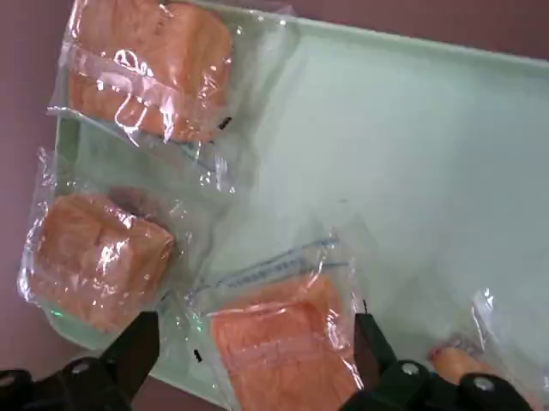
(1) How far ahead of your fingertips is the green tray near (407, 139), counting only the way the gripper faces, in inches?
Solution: 2 inches
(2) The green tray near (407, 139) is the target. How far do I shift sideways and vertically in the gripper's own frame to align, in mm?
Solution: 85 millimetres right, 87 millimetres up
